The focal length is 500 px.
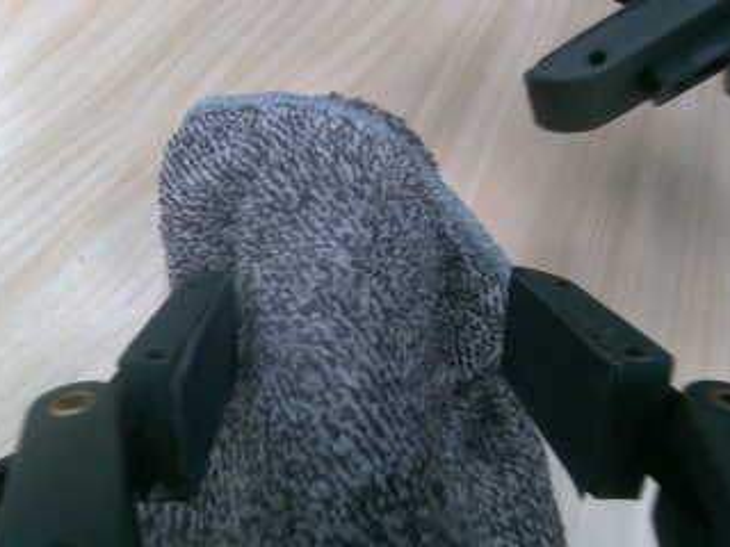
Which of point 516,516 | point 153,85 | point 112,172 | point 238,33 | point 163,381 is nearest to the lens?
point 163,381

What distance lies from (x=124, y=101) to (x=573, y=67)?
0.473 ft

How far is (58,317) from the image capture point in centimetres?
12.4

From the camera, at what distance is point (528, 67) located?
0.246 metres

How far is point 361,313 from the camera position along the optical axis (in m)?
0.077

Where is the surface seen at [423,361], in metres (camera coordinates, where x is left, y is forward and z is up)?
(-0.009, 0.079, -0.014)

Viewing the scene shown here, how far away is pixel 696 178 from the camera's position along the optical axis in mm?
236

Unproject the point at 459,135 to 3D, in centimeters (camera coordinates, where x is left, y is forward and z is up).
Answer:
(-3.8, 20.6, 5.6)

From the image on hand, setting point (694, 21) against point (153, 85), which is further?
point (153, 85)

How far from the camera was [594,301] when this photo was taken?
3.26 inches

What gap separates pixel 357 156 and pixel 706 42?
0.206 feet

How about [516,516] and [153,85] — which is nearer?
[516,516]

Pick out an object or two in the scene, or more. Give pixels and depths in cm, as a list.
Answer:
- cloth (343,343): 7.4 cm

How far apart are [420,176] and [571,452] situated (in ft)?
0.172

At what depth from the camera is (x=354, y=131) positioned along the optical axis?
0.093 m

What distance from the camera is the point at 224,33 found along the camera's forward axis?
19.7cm

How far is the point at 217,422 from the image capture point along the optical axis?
0.076m
